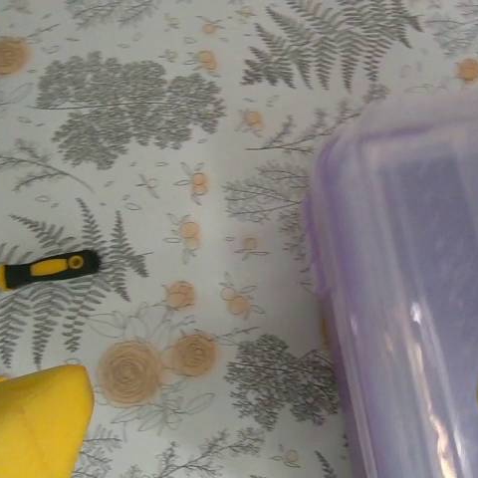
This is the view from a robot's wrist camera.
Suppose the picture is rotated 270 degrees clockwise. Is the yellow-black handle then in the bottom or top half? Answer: bottom
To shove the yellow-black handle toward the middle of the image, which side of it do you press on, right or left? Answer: left
